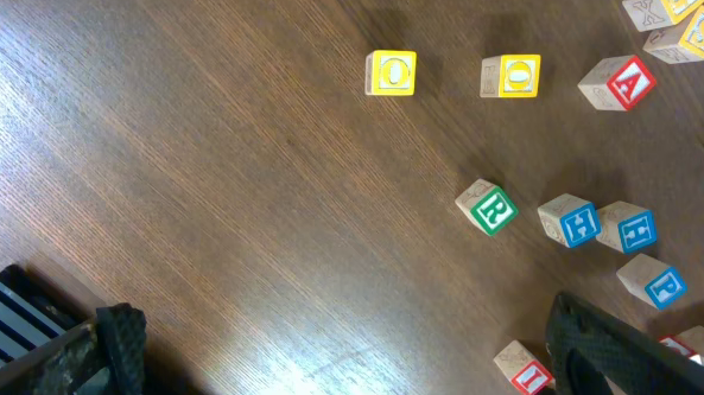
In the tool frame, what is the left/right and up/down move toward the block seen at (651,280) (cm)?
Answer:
27.4 centimetres to the right / 14.5 centimetres down
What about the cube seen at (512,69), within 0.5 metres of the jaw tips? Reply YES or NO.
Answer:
YES
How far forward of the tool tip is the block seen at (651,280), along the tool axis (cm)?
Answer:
Roughly 19.0 centimetres
